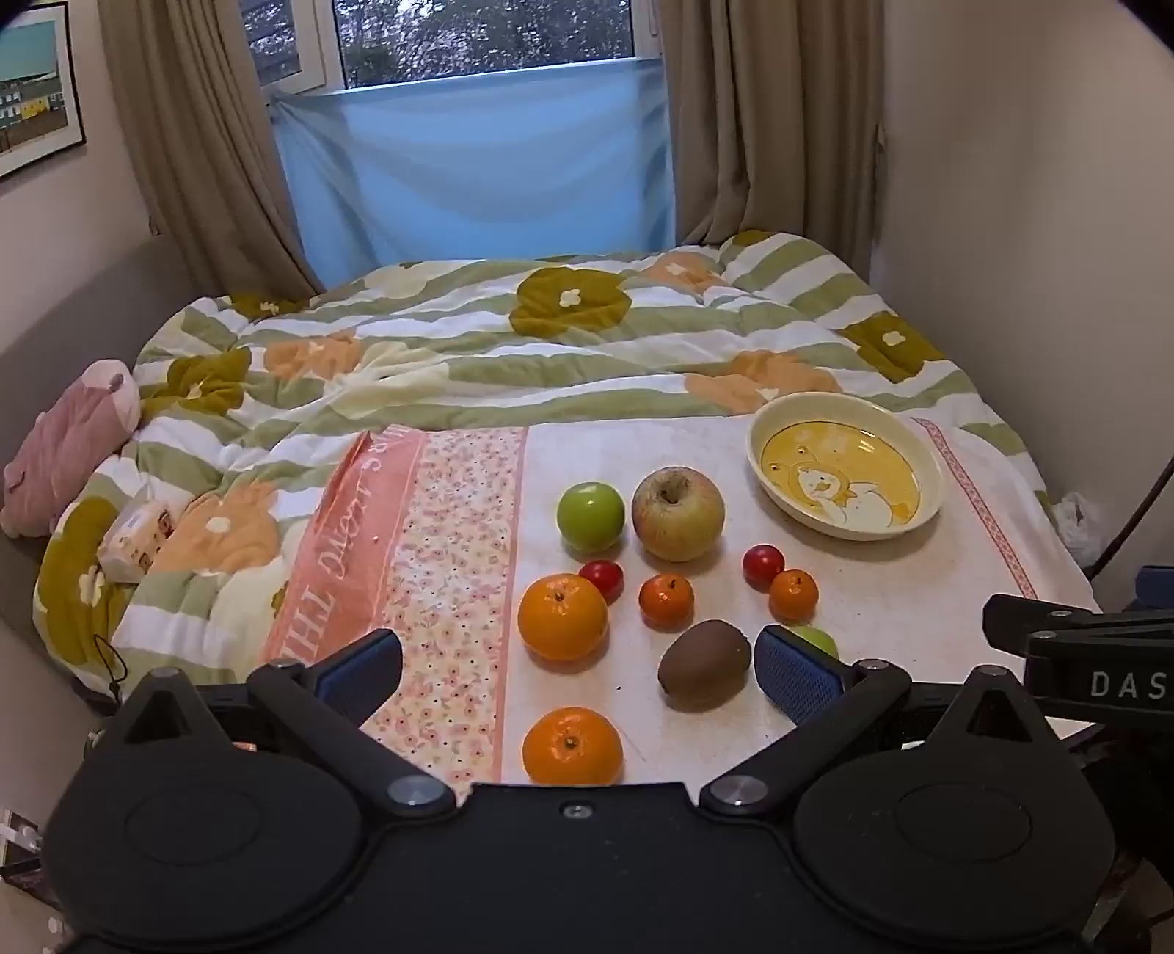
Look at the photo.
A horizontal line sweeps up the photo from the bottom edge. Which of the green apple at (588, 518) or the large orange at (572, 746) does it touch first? the large orange
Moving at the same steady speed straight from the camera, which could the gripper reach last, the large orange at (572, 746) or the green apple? the green apple
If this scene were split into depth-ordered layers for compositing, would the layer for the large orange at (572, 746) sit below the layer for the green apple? no
